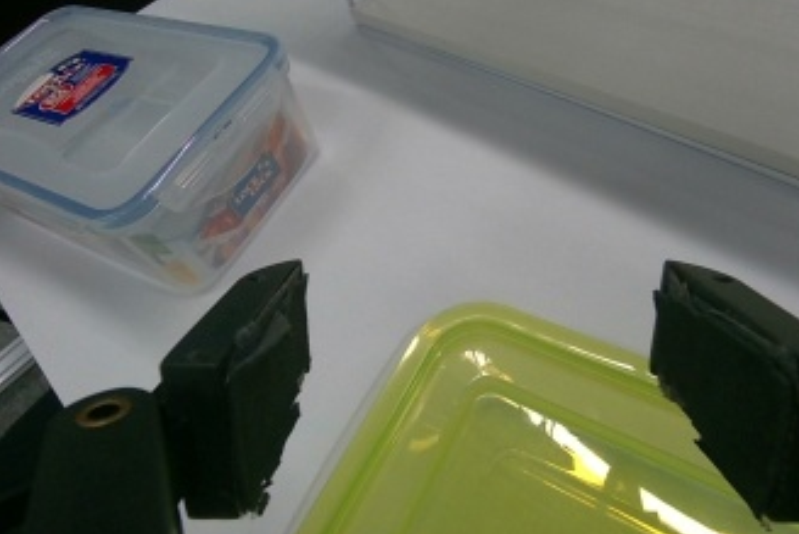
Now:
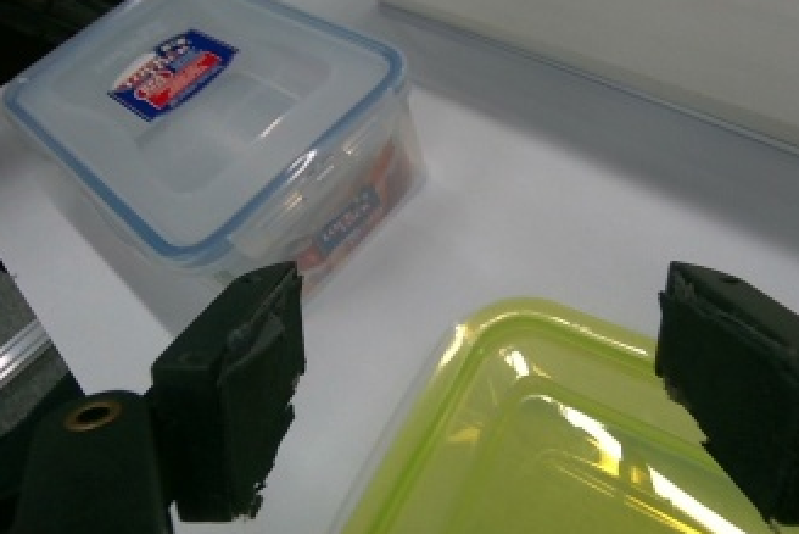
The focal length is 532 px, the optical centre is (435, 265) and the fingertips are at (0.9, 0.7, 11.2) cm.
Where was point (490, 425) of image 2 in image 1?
[450, 425]
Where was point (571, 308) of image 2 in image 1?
[527, 313]
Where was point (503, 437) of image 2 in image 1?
[463, 437]
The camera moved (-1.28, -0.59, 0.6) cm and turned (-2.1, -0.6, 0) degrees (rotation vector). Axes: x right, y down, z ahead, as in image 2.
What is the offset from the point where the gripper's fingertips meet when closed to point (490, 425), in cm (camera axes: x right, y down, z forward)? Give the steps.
In image 1: (450, 425)
Lens distortion: small
Without the rotation = (450, 425) rotated by (2.1, 0.6, 0) degrees = (455, 404)
Shift in x = 455 − 490 = -35 px
Pixels from centre = 455 − 435 = 20 px
Depth = (focal length × move right − pixels from centre × move ahead) / shift = (532 × (-1.28) − 20 × 0.6) / (-35) = (-680.96 − 12) / (-35) = -692.96 / (-35) = 19.8 cm
Right of the camera = (x − centre x) × depth / focal length = (490 − 435) × 19.8 / 532 = 2.0 cm
Down from the camera = (y − centre y) × depth / focal length = (425 − 265) × 19.8 / 532 = 6.0 cm
From the fingertips = (right, down, depth) − fingertips = (2.0, 6.0, 19.8) − (0.9, 0.7, 11.2) = (1.1, 5.3, 8.6) cm
Between the fingers? no
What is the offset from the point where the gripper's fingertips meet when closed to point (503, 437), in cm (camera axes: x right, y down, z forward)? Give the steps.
In image 1: (463, 437)
Lens distortion: small
Without the rotation = (463, 437) rotated by (2.1, 0.6, 0) degrees = (468, 416)
Shift in x = 468 − 503 = -35 px
Pixels from centre = 468 − 435 = 33 px
Depth = (focal length × move right − pixels from centre × move ahead) / shift = (532 × (-1.28) − 33 × 0.6) / (-35) = (-680.96 − 19.8) / (-35) = -700.76 / (-35) = 20.0 cm
Right of the camera = (x − centre x) × depth / focal length = (503 − 435) × 20.0 / 532 = 2.6 cm
Down from the camera = (y − centre y) × depth / focal length = (437 − 265) × 20.0 / 532 = 6.5 cm
From the fingertips = (right, down, depth) − fingertips = (2.6, 6.5, 20.0) − (0.9, 0.7, 11.2) = (1.7, 5.8, 8.8) cm
Between the fingers? no
